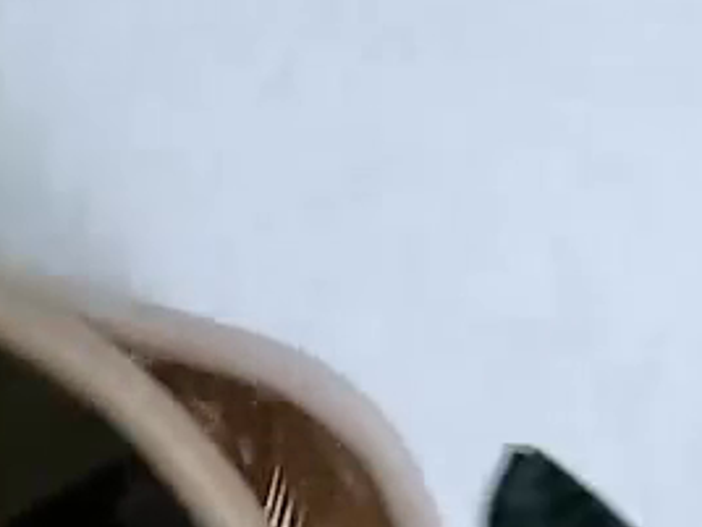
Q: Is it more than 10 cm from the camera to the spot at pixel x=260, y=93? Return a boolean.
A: True
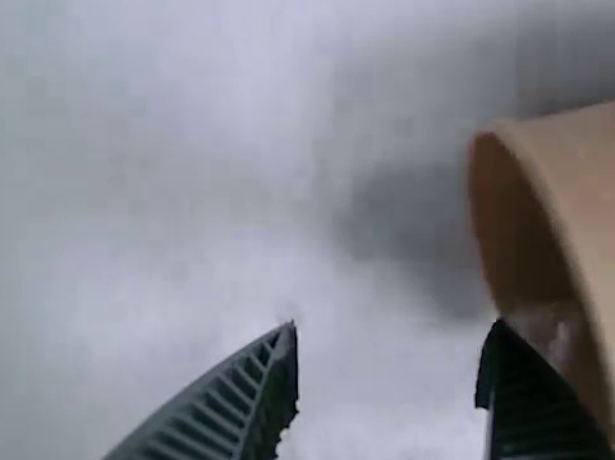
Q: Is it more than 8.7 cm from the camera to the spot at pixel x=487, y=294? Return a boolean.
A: True
